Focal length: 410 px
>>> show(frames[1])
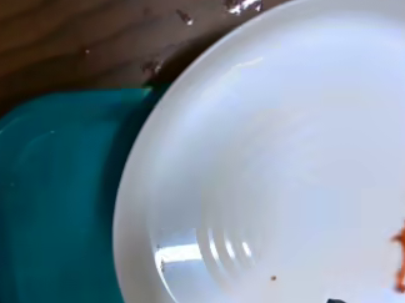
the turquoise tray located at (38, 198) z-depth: 17.7cm.
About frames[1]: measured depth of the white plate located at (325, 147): 19.3cm.
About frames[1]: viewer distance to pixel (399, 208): 20.7cm.
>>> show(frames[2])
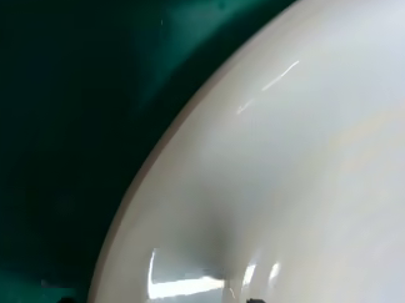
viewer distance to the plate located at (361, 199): 10.3cm.
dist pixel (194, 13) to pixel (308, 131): 3.6cm.
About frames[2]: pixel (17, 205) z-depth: 9.2cm.
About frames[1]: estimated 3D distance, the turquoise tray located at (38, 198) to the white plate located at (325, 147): 13.3cm.
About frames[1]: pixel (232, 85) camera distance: 17.3cm.
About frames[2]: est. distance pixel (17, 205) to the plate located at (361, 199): 8.4cm.
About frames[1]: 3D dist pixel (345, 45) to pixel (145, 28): 8.4cm.
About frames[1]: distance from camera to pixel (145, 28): 17.7cm.
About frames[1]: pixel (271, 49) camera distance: 16.9cm.
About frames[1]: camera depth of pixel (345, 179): 19.9cm.
